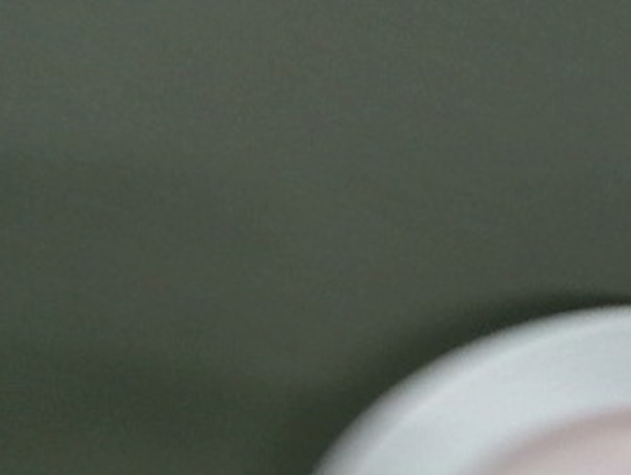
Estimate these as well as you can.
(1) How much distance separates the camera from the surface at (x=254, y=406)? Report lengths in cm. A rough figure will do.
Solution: 30 centimetres
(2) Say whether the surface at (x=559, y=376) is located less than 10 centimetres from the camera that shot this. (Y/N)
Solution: N
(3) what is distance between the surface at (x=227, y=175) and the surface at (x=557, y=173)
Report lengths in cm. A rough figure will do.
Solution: 10 centimetres
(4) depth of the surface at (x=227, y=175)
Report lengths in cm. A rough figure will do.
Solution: 28 centimetres
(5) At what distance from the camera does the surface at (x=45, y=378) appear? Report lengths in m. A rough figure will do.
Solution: 0.31 metres
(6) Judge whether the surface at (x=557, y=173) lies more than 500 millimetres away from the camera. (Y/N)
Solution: N
